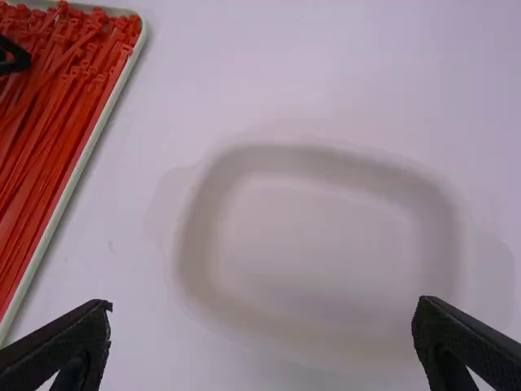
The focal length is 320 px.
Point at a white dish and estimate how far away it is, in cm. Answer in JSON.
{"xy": [315, 240], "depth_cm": 24.7}
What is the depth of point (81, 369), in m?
0.082
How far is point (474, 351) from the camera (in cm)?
6.9
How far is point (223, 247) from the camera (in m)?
0.254
